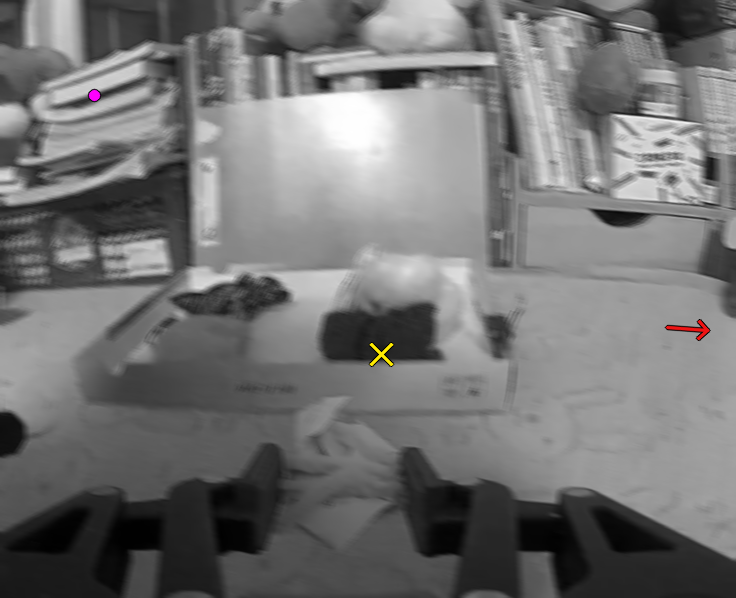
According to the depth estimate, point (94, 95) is 52.2 cm from the camera.
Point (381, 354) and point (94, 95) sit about 48.6 cm from each other.
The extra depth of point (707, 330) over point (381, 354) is 7.0 cm.
